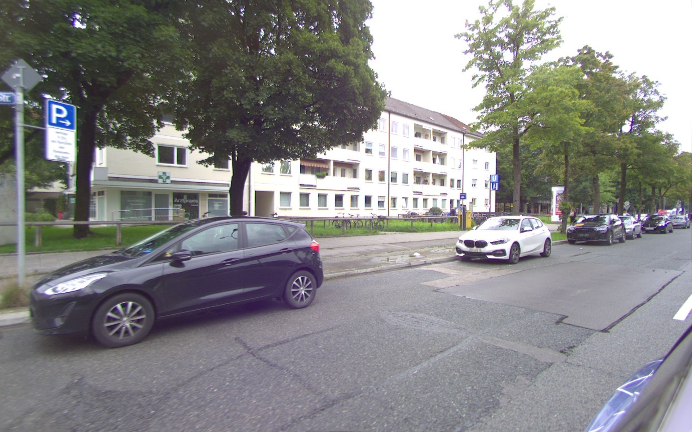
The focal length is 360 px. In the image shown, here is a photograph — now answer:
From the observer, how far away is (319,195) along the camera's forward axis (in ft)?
118

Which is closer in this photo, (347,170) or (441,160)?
(347,170)

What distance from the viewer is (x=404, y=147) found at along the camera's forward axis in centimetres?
4420

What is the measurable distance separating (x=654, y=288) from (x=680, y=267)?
13.6 feet

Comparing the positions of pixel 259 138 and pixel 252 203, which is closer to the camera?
pixel 259 138

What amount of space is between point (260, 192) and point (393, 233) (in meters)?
18.6

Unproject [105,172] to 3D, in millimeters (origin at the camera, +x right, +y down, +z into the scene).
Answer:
(-15083, -2403, 22921)

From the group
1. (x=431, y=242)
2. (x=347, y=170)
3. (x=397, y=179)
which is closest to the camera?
(x=431, y=242)

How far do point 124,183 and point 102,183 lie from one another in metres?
1.18

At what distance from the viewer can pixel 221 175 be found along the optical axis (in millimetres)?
28683

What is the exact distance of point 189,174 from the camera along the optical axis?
27.0 m

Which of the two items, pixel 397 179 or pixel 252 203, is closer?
pixel 252 203

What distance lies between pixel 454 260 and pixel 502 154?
196 ft

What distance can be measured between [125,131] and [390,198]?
1158 inches

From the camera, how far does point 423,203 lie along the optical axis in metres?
46.9

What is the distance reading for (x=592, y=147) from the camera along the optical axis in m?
25.1

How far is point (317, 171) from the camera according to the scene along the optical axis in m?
37.4

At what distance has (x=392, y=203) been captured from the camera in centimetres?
4344

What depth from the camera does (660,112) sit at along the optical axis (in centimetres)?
2979

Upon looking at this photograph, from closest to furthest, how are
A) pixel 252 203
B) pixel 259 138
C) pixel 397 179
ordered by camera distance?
1. pixel 259 138
2. pixel 252 203
3. pixel 397 179

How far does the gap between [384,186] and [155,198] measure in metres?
24.5

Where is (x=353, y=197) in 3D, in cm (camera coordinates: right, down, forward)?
(140, -160, 3989)

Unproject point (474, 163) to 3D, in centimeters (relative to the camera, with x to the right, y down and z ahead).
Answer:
(2094, -725, 5614)
